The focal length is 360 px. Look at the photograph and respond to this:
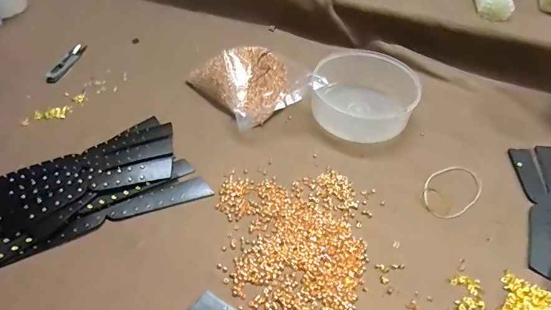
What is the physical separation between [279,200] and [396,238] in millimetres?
133

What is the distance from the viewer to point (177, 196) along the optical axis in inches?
16.28

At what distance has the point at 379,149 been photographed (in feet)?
1.537

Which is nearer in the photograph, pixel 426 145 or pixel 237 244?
pixel 237 244

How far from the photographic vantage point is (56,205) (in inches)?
15.28

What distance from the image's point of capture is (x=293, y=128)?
1.620ft

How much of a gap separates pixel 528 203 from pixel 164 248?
0.409 m

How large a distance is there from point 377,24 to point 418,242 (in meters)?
0.375

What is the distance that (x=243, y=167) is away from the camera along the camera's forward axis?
44.5 centimetres

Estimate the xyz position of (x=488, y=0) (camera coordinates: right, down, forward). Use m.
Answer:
(0.322, -0.234, 0.549)

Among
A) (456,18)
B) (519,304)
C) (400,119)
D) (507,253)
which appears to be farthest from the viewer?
(456,18)

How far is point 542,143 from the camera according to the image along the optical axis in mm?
479

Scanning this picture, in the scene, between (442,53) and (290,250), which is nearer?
(290,250)

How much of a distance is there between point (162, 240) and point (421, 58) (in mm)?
465

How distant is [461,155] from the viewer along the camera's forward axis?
0.462m

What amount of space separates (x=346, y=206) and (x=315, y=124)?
13.3cm

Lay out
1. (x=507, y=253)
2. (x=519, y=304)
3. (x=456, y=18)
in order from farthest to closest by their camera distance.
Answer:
(x=456, y=18)
(x=507, y=253)
(x=519, y=304)

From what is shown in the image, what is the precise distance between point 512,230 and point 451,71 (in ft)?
0.876

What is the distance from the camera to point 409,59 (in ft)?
1.864

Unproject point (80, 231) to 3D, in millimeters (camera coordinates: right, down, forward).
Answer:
(-206, 81, 383)

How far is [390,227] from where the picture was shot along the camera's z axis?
15.61 inches

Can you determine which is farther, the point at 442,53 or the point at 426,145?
the point at 442,53

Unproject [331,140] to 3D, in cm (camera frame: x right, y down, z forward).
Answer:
(7.5, -1.9, 48.0)
